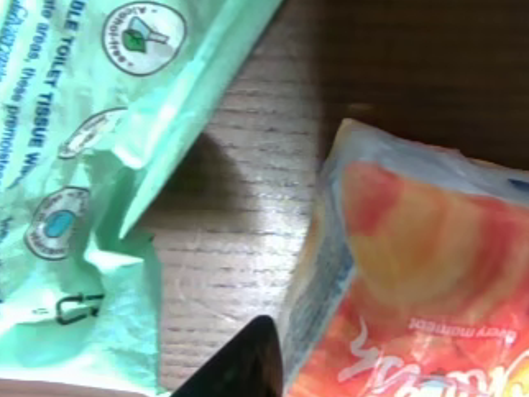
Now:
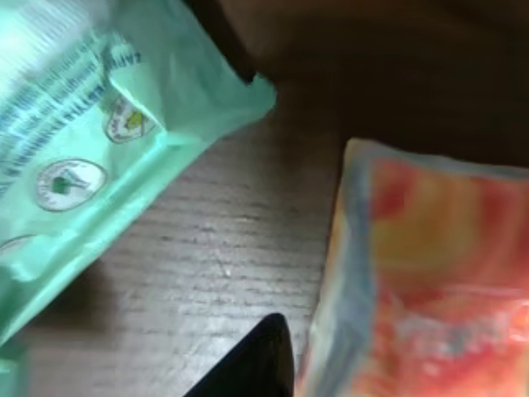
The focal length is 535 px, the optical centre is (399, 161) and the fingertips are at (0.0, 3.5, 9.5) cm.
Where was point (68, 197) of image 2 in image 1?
[147, 56]
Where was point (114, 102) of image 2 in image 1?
out of view
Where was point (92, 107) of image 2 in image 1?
out of view
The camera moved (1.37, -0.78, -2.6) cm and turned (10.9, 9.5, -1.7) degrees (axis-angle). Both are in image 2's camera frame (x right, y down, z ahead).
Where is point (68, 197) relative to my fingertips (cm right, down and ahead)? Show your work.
Same point in image 1: (147, 56)
Lens distortion: small
Without the rotation = (147, 56) rotated by (-10.9, -9.5, 1.7) degrees = (37, 145)
Disparity in y = 145 − 197 = -52 px
Pixels from centre = 145 − 161 = -16 px
Depth = (focal length × move down − pixels from centre × move ahead) / disparity = (535 × (-0.78) − (-16) × (-2.6)) / (-52) = (-417.3 − 41.6) / (-52) = -458.9 / (-52) = 8.8 cm
Right of the camera = (x − centre x) × depth / focal length = (68 − 399) × 8.8 / 535 = -5.4 cm
Down from the camera = (y − centre y) × depth / focal length = (197 − 161) × 8.8 / 535 = 0.6 cm
Offset = (right, down, depth) − fingertips = (-5.4, 0.6, 8.8) − (0.0, 3.5, 9.5) = (-5.4, -2.9, -0.7) cm
Would the fingertips close on that exact spot? no
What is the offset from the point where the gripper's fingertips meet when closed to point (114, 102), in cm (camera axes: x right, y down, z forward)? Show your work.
Same point in image 1: out of view, so can't triangulate
Estimated depth ≈ 9.5 cm
Right of the camera = (x − centre x) × depth / focal length = (114 − 399) × 9.5 / 535 = -5.1 cm
Down from the camera = (y − centre y) × depth / focal length = (102 − 161) × 9.5 / 535 = -1.0 cm
Offset = (right, down, depth) − fingertips = (-5.1, -1.0, 9.5) − (0.0, 3.5, 9.5) = (-5.1, -4.5, 0.0) cm
Would the fingertips close on that exact spot? no
